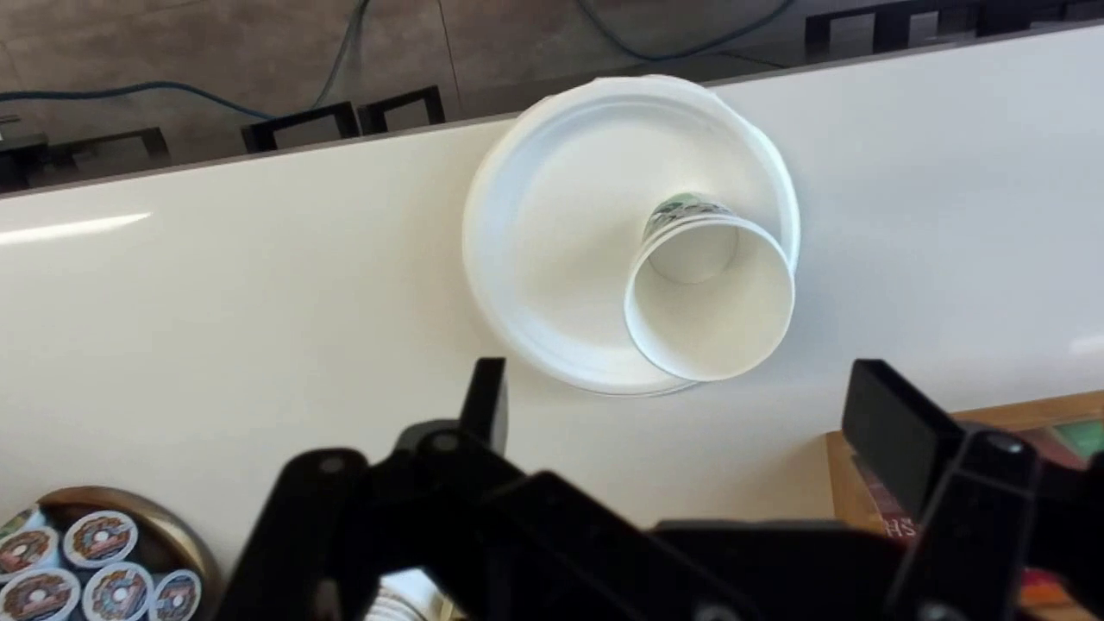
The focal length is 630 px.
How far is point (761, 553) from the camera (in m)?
0.09
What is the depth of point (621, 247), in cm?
44.4
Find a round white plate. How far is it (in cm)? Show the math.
Location: (561, 224)
Opposite edges: (515, 350), (731, 110)
Size in the image = √((731 − 515)² + (350 − 110)²) = 323 px
Physical size ≈ 22.0 cm
Distance from the camera = focal length × physical size / size in the image = 630 × 22.0 / 323 = 42.9 cm
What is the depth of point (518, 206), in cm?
43.4
